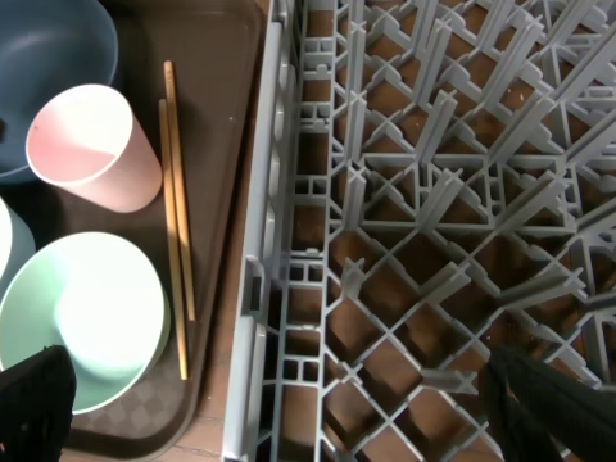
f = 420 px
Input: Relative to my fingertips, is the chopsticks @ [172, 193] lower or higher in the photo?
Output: higher
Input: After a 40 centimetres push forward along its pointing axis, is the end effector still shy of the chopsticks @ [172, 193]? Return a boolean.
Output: false
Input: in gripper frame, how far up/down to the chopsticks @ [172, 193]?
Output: 4.4 centimetres down
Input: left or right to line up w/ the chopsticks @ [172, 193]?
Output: left
